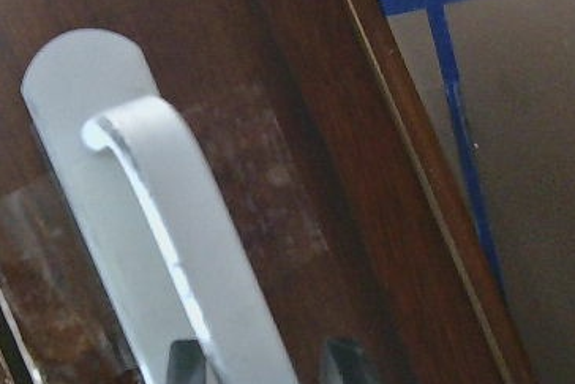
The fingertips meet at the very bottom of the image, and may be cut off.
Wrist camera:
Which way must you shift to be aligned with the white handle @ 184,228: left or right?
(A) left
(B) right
A
